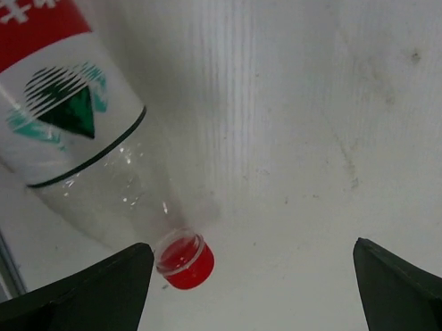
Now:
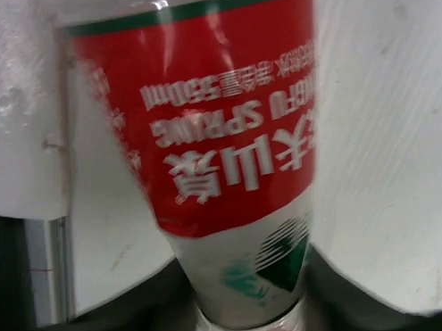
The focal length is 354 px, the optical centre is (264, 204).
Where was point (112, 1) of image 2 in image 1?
out of view
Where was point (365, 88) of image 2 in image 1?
out of view
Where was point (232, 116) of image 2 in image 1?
out of view
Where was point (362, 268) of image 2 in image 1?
[260, 147]
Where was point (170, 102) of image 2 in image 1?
out of view
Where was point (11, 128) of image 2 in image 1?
out of view
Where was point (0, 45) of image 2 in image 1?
out of view
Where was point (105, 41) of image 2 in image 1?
out of view
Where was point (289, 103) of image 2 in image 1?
out of view
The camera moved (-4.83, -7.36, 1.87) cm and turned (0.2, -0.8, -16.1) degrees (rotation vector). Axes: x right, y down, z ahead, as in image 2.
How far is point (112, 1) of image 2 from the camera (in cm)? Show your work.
Match in image 1: out of view, so can't triangulate
Depth ≈ 11.1 cm
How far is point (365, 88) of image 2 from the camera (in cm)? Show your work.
Match in image 1: out of view, so can't triangulate
Depth ≈ 14.9 cm
